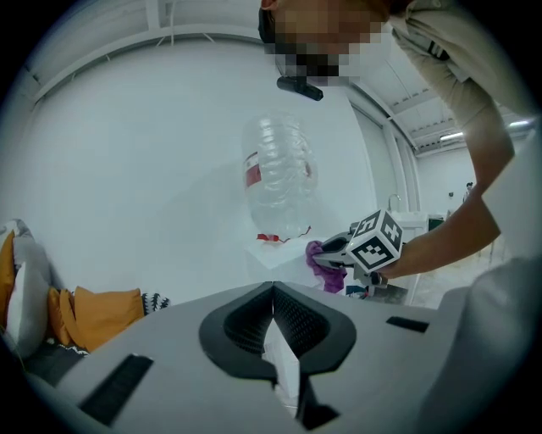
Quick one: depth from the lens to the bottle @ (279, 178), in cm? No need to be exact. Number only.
38

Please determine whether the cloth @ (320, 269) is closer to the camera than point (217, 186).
yes

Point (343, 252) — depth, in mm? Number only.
248

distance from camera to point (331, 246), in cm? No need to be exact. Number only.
31

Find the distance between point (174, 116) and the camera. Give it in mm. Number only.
528

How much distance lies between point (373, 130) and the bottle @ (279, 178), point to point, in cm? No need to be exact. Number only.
252

